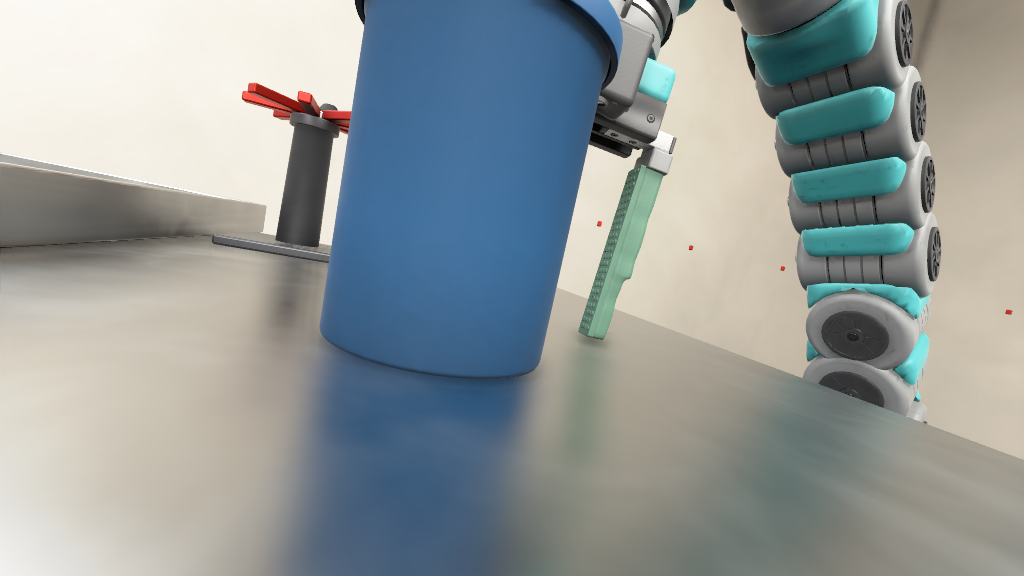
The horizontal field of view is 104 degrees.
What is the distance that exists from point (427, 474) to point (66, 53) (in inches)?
55.90

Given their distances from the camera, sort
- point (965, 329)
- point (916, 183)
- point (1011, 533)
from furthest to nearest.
1. point (965, 329)
2. point (916, 183)
3. point (1011, 533)

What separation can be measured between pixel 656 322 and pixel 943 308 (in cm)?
104.8

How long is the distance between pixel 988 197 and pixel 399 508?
2.19m

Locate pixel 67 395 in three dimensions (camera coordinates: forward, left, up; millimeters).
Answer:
(73, 80, -19)

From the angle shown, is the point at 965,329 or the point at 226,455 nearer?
the point at 226,455

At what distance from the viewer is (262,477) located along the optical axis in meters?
0.06

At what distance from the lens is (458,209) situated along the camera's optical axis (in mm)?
114

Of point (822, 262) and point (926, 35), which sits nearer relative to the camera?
point (822, 262)

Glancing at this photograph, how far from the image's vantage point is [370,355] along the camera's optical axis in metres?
0.12

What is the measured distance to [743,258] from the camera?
1568mm

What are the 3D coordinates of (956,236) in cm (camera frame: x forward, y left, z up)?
(147.9, -162.6, 18.8)

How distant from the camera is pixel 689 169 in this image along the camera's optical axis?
4.716ft

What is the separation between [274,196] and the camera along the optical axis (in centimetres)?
107.6

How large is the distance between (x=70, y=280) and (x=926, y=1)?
2.65 metres

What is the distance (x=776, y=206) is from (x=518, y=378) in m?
1.81

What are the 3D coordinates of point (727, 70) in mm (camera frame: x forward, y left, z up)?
(1423, -759, 766)

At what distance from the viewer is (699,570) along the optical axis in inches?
2.39

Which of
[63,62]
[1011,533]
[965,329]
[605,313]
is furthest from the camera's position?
[965,329]

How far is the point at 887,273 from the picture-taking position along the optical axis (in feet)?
1.30

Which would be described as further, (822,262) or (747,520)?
(822,262)

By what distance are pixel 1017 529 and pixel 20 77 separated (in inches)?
60.89

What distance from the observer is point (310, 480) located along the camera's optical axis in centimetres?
6.3
